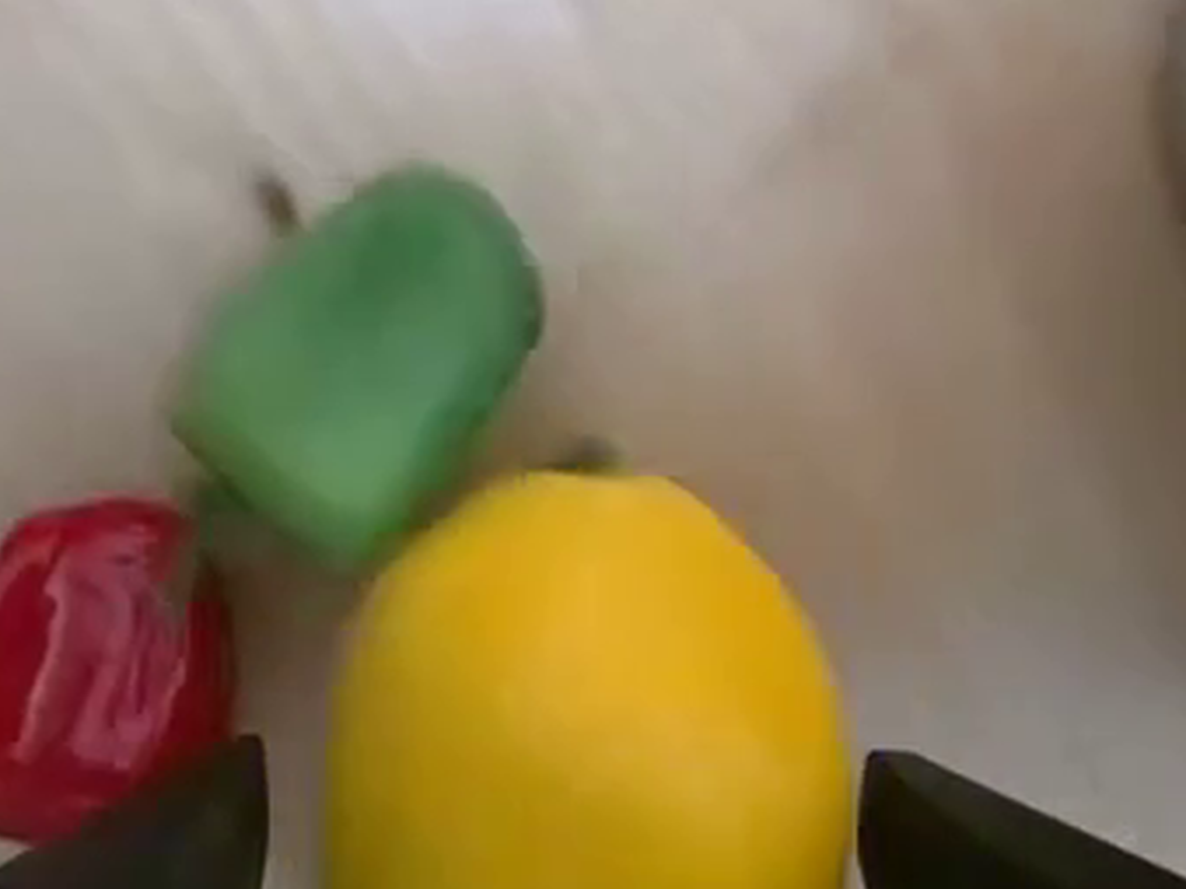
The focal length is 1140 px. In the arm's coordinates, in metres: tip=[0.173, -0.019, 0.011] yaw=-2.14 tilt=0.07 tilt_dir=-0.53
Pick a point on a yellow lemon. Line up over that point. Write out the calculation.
Yellow lemon: pixel (579, 817)
Going straight down, the gripper lands at: (581, 790)
Offset right in the picture ~ -0.002 m
Offset up in the picture ~ 0.009 m (measured in the arm's xy plane; from this camera angle, the point appears below the landing spot)
Picture right, in the arm's axes = (cos(yaw), sin(yaw)) = (cos(-2.14), sin(-2.14)) = (-0.539, -0.842)
Picture up, in the arm's axes = (-sin(yaw), cos(yaw)) = (0.842, -0.539)
Move = offset right * picture right + offset up * picture up = -0.002 * (-0.539, -0.842) + 0.009 * (0.842, -0.539) = (0.009, -0.003) m
Goal = tip + move = (0.173, -0.019) + (0.009, -0.003) = (0.182, -0.022) m
Length of the move = sqrt(0.009**2 + (-0.003)**2) = 0.009 m
Lined up already (within 0.02 m)? 0.009 < 0.02, so yes
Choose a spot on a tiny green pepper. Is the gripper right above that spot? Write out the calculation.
Tiny green pepper: pixel (365, 362)
Going straight down, the gripper lands at: (581, 790)
Offset right in the picture ~ -0.020 m
Offset up in the picture ~ 0.041 m
Picture right, in the arm's axes = (cos(yaw), sin(yaw)) = (cos(-2.14), sin(-2.14)) = (-0.539, -0.842)
Picture up, in the arm's axes = (-sin(yaw), cos(yaw)) = (0.842, -0.539)
Move = offset right * picture right + offset up * picture up = -0.020 * (-0.539, -0.842) + 0.041 * (0.842, -0.539) = (0.045, -0.005) m
Goal = tip + move = (0.173, -0.019) + (0.045, -0.005) = (0.218, -0.024) m
Length of the move = sqrt(0.045**2 + (-0.005)**2) = 0.045 m
Lined up (within 0.02 m)? 0.045 >= 0.02, so no
